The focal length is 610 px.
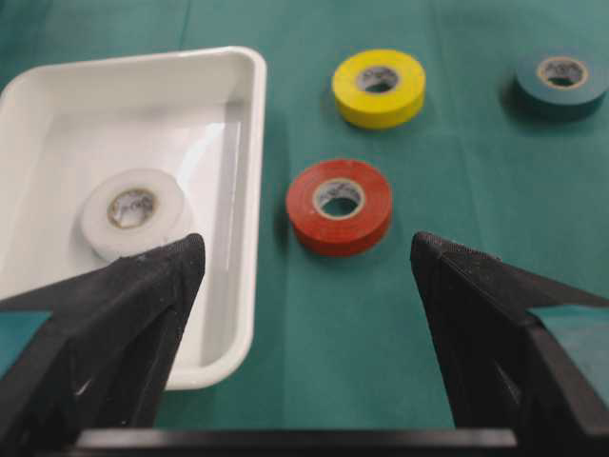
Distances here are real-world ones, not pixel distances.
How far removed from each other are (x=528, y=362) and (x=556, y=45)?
50.1 cm

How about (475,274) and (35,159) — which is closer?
(475,274)

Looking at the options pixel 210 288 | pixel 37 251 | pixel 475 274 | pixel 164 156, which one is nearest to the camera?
pixel 475 274

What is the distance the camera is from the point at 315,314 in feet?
1.30

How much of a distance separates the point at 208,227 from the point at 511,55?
0.979ft

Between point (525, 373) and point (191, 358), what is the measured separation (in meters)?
0.32

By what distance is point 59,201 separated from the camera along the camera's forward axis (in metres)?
0.48

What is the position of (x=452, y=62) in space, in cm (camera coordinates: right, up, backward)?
(13.5, 13.9, -52.4)

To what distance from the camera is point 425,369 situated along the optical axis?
0.37 m

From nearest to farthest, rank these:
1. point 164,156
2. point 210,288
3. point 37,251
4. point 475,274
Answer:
point 475,274 → point 210,288 → point 37,251 → point 164,156

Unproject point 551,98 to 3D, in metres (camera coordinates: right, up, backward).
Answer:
(0.194, 0.095, -0.459)

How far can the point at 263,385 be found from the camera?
14.67 inches

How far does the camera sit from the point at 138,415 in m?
0.13

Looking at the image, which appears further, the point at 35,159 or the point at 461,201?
the point at 35,159

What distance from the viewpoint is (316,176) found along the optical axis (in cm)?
44.3

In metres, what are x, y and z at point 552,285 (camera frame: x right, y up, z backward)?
(0.048, -0.012, -0.114)

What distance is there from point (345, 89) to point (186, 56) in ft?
0.44

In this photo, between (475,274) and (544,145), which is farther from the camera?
(544,145)

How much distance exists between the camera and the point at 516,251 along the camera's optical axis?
0.41m

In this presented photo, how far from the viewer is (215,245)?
43.9cm

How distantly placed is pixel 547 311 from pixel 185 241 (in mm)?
88

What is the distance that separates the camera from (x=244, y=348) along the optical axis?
345 millimetres

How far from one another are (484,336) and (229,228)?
1.140 feet
